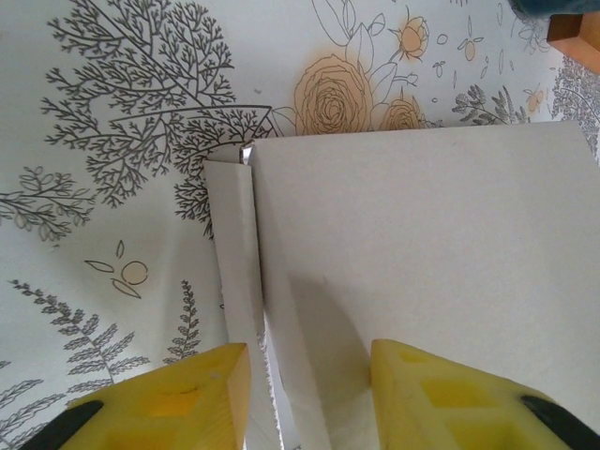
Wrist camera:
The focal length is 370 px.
Operator: The spot at pixel [481, 158] to the spot at pixel [403, 84], how far in inches? Format: JSON
Robot: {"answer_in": 1.9}
Operator: What is the distance between the spot at pixel [236, 258] and the spot at pixel [230, 213], measured point to point in inches? Format: JSON
Robot: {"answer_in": 0.5}
Operator: Need depth of the spot at pixel [18, 404] from the camera. In inches, please. Format: JSON
Robot: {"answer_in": 3.8}
Operator: how far away is the spot at pixel [18, 404] from the spot at pixel [438, 419]
In inches, please. Format: JSON
Robot: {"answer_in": 4.1}
Operator: Depth comparison between the spot at pixel [488, 48] and the spot at pixel [236, 258]: which is farther? Format: JSON
Robot: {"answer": "spot at pixel [488, 48]"}
Operator: Find out if the spot at pixel [230, 213] is farther than 2 in from the camera
Format: JSON
Robot: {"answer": true}
Operator: Give me the range from the camera to the spot at pixel [481, 158]. In inches, please. Format: JSON
Robot: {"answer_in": 5.4}
